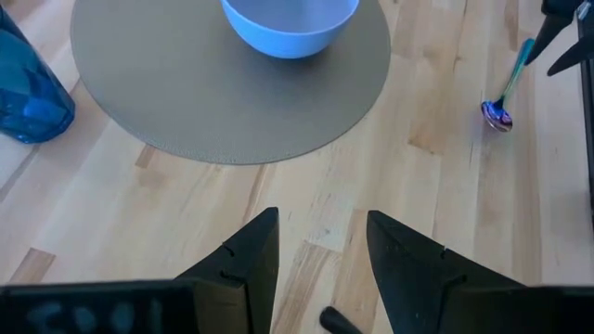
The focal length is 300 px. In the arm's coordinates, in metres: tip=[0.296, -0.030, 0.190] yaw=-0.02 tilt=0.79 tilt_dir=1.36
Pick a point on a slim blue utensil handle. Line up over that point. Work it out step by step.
Slim blue utensil handle: at (516, 70)
Where the gripper would land: (274, 273)
Gap right in the picture ≈ 0.318 m
Gap up in the picture ≈ 0.261 m
Picture right, in the arm's axes = (cos(yaw), sin(yaw)) = (cos(-0.02), sin(-0.02)) = (1.000, -0.020)
Picture up, in the arm's axes = (-sin(yaw), cos(yaw)) = (0.020, 1.000)
Move = gap right × picture right + gap up × picture up = 0.318 × (1.000, -0.020) + 0.261 × (0.020, 1.000) = (0.323, 0.255) m
Goal = tip + move = (0.296, -0.030) + (0.323, 0.255) = (0.619, 0.225) m
Distance to move = √(0.323² + 0.255²) = 0.412 m
Lined up already (within 0.02 m)? 0.412 ≥ 0.02, so no
